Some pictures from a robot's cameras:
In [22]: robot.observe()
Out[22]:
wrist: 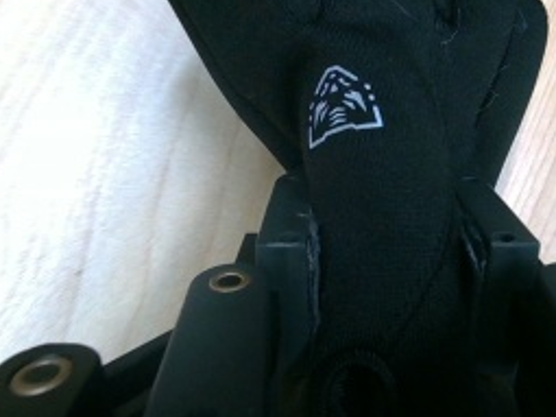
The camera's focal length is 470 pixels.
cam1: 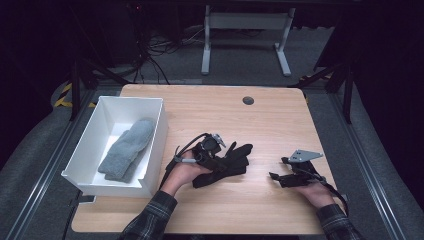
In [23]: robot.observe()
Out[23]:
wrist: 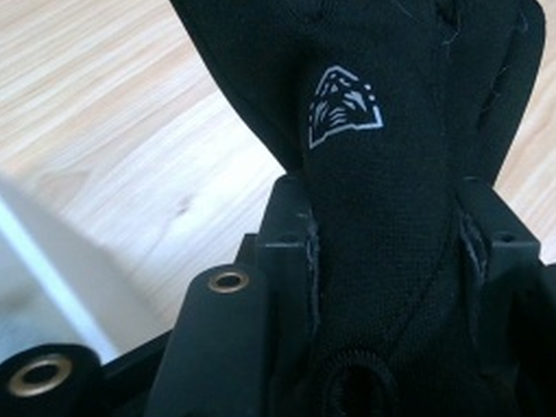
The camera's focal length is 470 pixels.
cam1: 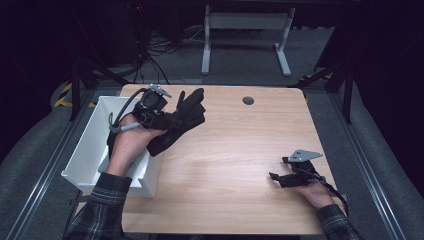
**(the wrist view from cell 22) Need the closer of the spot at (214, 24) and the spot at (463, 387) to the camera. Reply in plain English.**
Out of the spot at (214, 24) and the spot at (463, 387), closest to the camera is the spot at (463, 387).

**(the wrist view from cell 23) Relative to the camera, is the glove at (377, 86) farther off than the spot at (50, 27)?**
no

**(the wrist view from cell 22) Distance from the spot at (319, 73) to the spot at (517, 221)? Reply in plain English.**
The distance from the spot at (517, 221) to the spot at (319, 73) is 2 inches.

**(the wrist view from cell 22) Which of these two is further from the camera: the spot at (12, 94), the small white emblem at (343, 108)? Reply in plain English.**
Between the spot at (12, 94) and the small white emblem at (343, 108), the more distant from the lens is the spot at (12, 94).

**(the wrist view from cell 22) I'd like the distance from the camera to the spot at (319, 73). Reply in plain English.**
The spot at (319, 73) sits 4 inches from the camera.

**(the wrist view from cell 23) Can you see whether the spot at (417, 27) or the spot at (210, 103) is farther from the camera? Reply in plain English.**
As for the spot at (417, 27) and the spot at (210, 103), the farther away is the spot at (210, 103).

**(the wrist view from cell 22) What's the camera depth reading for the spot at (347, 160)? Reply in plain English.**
The spot at (347, 160) sits 4 inches from the camera.

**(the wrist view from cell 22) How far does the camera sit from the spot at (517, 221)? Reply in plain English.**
The image puts the spot at (517, 221) at a depth of 3 inches.

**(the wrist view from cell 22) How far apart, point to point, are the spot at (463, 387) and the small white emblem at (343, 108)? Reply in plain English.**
Measured in 3D, the distance from the spot at (463, 387) to the small white emblem at (343, 108) is 2 inches.

